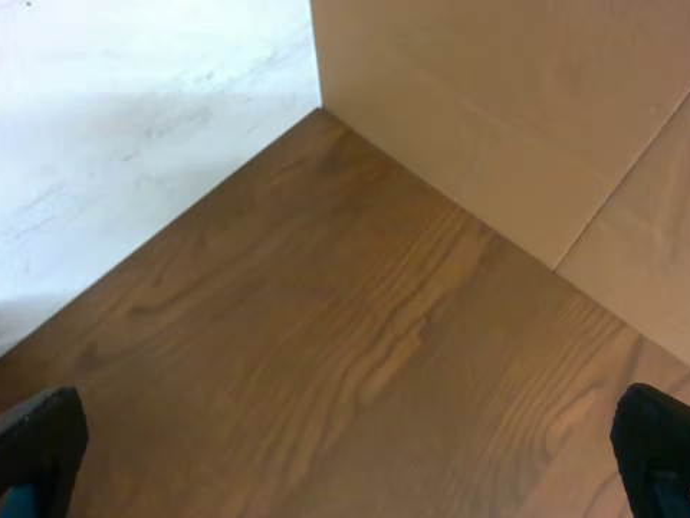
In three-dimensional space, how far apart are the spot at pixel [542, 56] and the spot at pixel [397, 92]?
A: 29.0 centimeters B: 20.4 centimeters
B: 20.4 centimeters
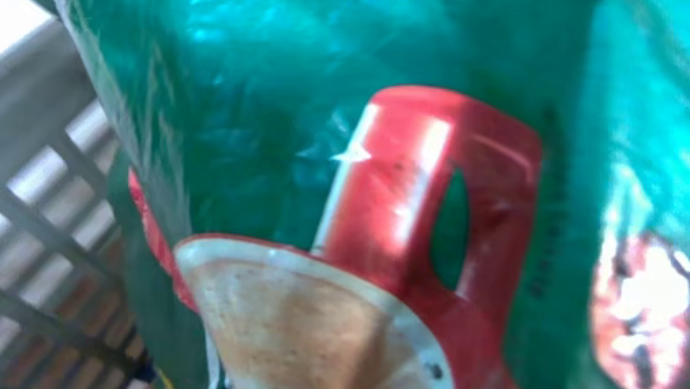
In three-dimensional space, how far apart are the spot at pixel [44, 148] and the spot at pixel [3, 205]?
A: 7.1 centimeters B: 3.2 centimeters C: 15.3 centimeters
B: 3.2 centimeters
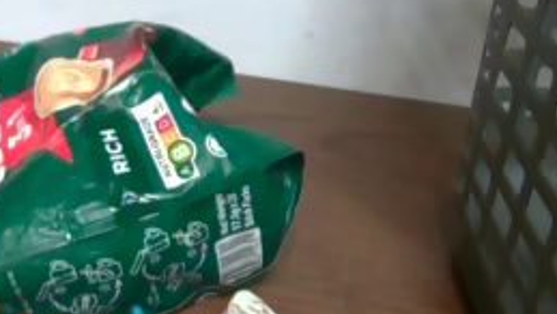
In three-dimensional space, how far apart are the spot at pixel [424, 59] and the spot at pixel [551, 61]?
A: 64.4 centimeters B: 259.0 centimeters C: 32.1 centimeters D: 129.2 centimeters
C: 32.1 centimeters
